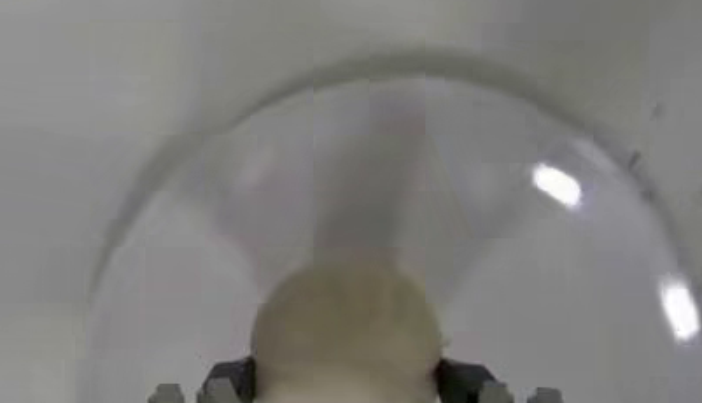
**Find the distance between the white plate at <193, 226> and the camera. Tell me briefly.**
In camera coordinates, the white plate at <193, 226> has a depth of 0.285 m.

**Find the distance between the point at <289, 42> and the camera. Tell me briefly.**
In camera coordinates, the point at <289, 42> has a depth of 0.305 m.

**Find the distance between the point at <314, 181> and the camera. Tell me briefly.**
In camera coordinates, the point at <314, 181> has a depth of 0.299 m.

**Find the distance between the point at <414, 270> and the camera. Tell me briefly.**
In camera coordinates, the point at <414, 270> has a depth of 0.310 m.

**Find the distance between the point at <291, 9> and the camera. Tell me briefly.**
In camera coordinates, the point at <291, 9> has a depth of 0.305 m.

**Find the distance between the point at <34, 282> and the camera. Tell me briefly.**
In camera coordinates, the point at <34, 282> has a depth of 0.285 m.

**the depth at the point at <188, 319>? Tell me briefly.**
The point at <188, 319> appears at a camera distance of 0.292 m.

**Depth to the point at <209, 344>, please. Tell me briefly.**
The range from the camera to the point at <209, 344> is 0.295 m.

